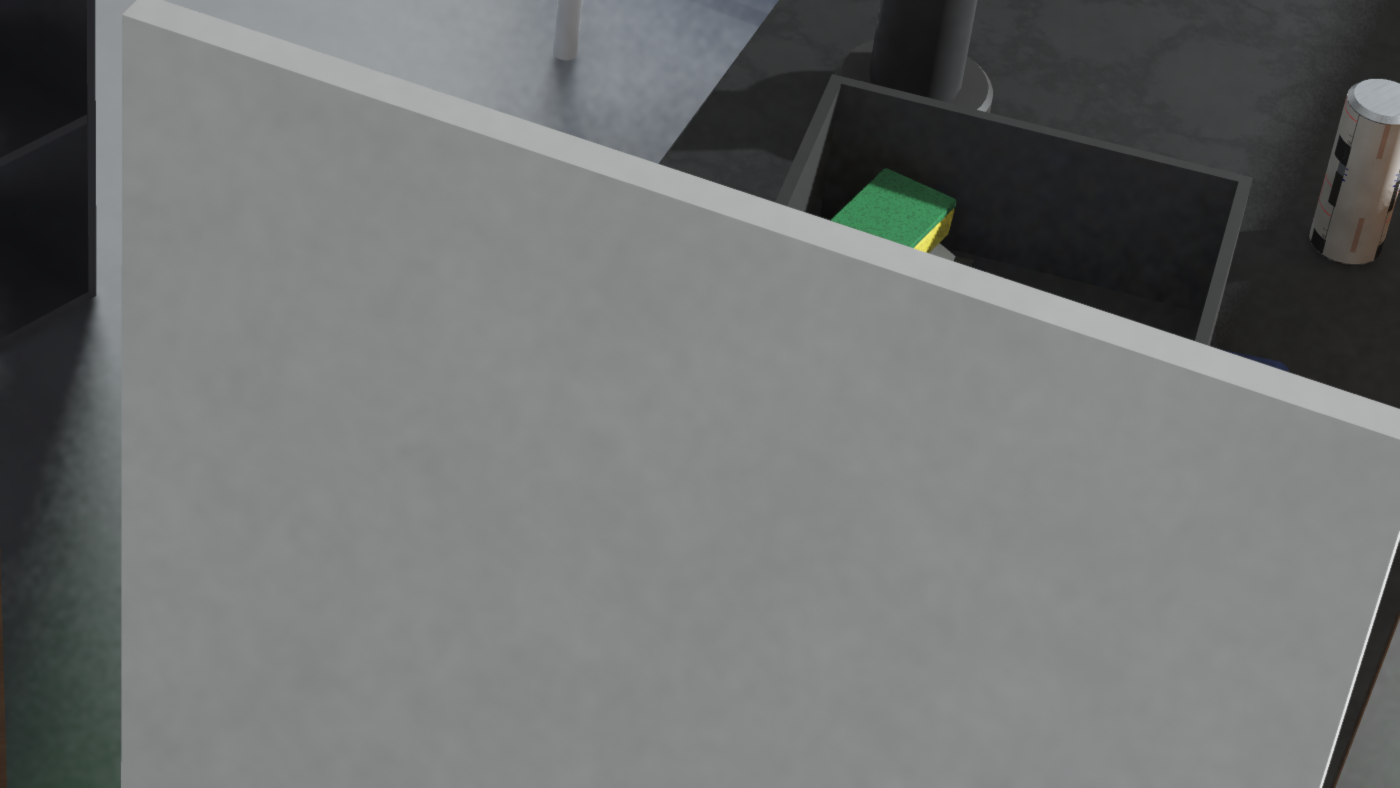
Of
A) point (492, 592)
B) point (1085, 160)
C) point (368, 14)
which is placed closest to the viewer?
point (492, 592)

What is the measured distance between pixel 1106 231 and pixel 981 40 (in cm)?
30.9

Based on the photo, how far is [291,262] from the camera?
173.2 centimetres

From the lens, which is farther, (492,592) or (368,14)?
(368,14)

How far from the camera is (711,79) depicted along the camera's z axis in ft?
13.41

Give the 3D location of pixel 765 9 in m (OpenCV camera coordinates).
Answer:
(0.076, -0.448, 4.206)

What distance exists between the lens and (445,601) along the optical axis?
1829mm

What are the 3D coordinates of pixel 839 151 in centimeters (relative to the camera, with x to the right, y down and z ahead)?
(9.9, -17.1, 254.8)

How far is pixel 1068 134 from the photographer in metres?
2.49

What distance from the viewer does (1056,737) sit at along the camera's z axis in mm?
1721

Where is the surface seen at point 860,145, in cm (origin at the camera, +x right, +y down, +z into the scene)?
(11.3, -17.5, 254.0)

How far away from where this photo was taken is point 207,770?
1980mm

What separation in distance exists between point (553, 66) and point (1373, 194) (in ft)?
5.43

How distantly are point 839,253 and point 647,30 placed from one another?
2.58 meters

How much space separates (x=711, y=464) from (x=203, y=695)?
0.39m

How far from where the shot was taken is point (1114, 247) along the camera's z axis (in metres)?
2.54

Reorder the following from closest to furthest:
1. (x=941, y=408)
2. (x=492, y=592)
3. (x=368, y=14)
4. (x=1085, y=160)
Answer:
(x=941, y=408), (x=492, y=592), (x=1085, y=160), (x=368, y=14)

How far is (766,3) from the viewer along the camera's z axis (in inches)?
165.96

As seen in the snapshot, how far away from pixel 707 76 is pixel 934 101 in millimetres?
1598

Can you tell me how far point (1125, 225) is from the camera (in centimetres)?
252.1

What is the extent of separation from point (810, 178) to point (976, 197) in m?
0.13

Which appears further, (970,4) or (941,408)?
(970,4)
